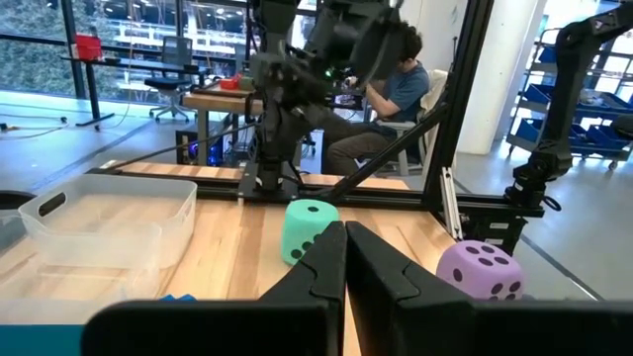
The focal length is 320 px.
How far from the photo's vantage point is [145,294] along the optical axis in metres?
0.400

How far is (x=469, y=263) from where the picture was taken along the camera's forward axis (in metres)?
0.405

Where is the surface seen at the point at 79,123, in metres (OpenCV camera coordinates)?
(-2.936, -0.713, 3.893)

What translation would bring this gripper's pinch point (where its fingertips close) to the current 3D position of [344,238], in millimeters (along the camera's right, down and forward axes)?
(-3, -3, -20)

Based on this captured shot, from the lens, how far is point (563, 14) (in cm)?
401.1

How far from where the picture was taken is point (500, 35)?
363.5cm

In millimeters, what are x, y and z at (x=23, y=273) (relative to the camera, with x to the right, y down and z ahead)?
(-383, 120, 411)

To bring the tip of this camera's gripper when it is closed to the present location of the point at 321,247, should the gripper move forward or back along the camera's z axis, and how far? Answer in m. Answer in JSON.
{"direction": "back", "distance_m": 0.026}

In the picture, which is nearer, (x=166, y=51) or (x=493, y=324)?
(x=493, y=324)

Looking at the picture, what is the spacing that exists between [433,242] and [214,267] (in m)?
0.391

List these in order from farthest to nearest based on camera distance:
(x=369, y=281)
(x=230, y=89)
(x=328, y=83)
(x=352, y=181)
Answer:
(x=230, y=89)
(x=352, y=181)
(x=328, y=83)
(x=369, y=281)

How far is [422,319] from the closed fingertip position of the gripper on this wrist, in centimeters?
6.2

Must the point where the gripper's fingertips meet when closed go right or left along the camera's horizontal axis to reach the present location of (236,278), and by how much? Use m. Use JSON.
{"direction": "left", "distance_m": 0.125}

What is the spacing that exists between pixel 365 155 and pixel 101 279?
1804 mm

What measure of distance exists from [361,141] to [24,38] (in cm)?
482.2

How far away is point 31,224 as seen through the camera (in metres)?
0.404

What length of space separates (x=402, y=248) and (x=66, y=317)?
0.482 metres

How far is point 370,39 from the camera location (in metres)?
0.333

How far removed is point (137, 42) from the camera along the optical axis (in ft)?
13.385

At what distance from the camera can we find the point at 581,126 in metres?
4.012

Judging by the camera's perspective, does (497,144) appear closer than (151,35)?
No

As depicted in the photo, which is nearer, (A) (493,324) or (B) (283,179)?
(A) (493,324)

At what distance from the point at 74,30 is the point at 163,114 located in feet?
4.624

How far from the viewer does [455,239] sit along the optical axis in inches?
24.30

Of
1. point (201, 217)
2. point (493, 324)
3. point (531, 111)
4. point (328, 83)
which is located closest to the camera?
point (493, 324)

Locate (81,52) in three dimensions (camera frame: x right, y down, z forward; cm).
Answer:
(-280.9, -152.0, 375.4)

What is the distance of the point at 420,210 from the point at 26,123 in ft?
15.507
